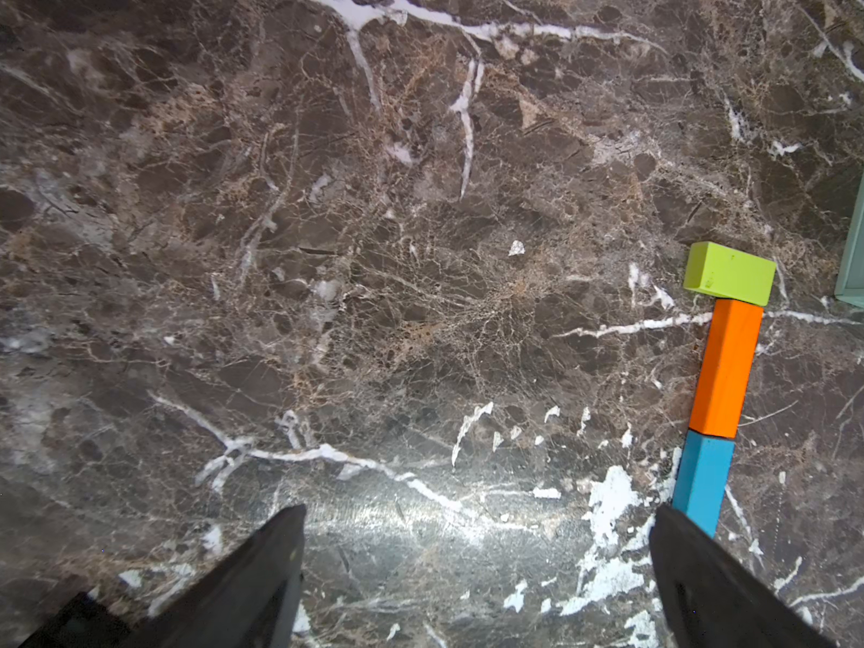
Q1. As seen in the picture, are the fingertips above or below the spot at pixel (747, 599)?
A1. above

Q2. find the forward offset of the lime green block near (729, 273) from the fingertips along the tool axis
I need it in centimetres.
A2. 17.1

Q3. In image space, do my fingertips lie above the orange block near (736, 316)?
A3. no

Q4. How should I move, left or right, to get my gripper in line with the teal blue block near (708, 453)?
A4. right

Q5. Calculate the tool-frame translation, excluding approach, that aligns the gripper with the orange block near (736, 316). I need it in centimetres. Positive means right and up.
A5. (17.8, -2.0)

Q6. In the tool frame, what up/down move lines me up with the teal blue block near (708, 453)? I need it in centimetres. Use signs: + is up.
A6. -10.3

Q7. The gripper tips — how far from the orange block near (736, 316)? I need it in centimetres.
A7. 24.2

